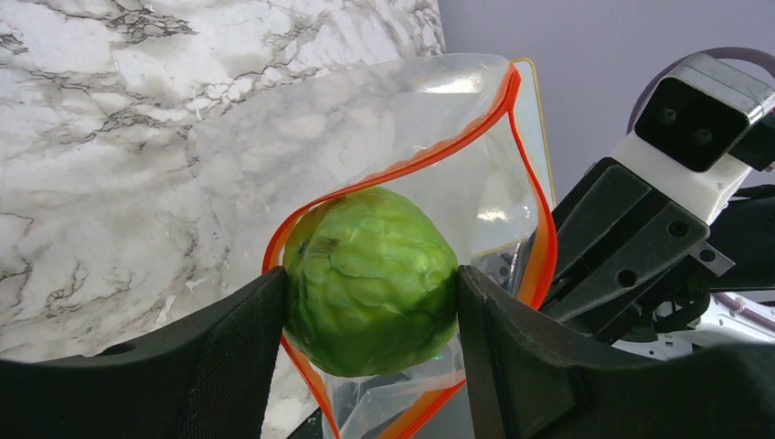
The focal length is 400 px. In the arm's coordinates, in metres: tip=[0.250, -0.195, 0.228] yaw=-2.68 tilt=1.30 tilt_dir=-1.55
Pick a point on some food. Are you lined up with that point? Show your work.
Food: at (369, 262)
Spot straight below the gripper: (371, 273)
Error right in the image: about -0.025 m
Error up in the image: about 0.002 m
Image right, in the arm's axes = (cos(yaw), sin(yaw)) = (cos(-2.68), sin(-2.68)) = (-0.895, -0.445)
Image up, in the arm's axes = (-sin(yaw), cos(yaw)) = (0.445, -0.895)
Move = error right * image right + error up * image up = -0.025 * (-0.895, -0.445) + 0.002 * (0.445, -0.895) = (0.023, 0.009) m
Target = tip + move = (0.250, -0.195) + (0.023, 0.009) = (0.273, -0.186) m
Length of the move = sqrt(0.023^2 + 0.009^2) = 0.025 m
Lined up (within 0.02 m)? 0.025 >= 0.02, so no
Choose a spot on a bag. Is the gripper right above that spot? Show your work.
Bag: at (283, 155)
Spot straight below the gripper: (371, 273)
Error right in the image: about 0.139 m (measured in the arm's xy plane; from this camera angle, the point appears left of the landing spot)
Error up in the image: about 0.134 m
Image right, in the arm's axes = (cos(yaw), sin(yaw)) = (cos(-2.68), sin(-2.68)) = (-0.895, -0.445)
Image up, in the arm's axes = (-sin(yaw), cos(yaw)) = (0.445, -0.895)
Move = error right * image right + error up * image up = 0.139 * (-0.895, -0.445) + 0.134 * (0.445, -0.895) = (-0.065, -0.182) m
Target = tip + move = (0.250, -0.195) + (-0.065, -0.182) = (0.185, -0.377) m
Length of the move = sqrt((-0.065)^2 + (-0.182)^2) = 0.193 m
Lined up (within 0.02 m)? 0.193 >= 0.02, so no
